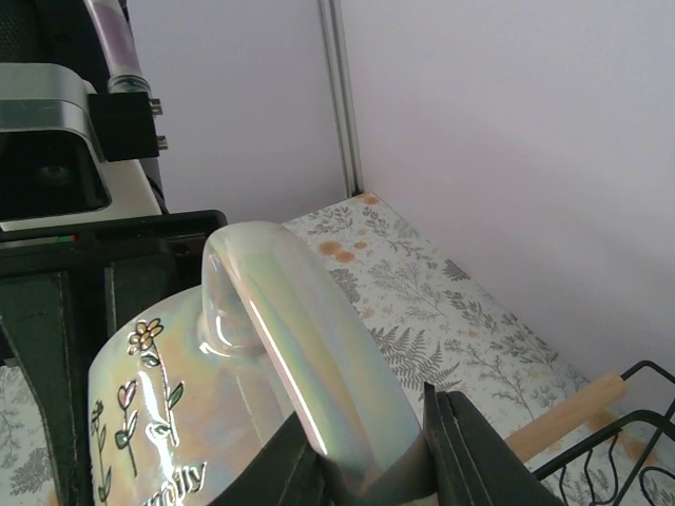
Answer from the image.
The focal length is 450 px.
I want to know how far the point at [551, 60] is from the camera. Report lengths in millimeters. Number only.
415
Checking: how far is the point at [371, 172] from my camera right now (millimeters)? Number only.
895
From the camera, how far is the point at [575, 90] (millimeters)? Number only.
401
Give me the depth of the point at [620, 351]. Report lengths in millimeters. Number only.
463
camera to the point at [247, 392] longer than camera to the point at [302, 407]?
yes
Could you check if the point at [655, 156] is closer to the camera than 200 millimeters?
no
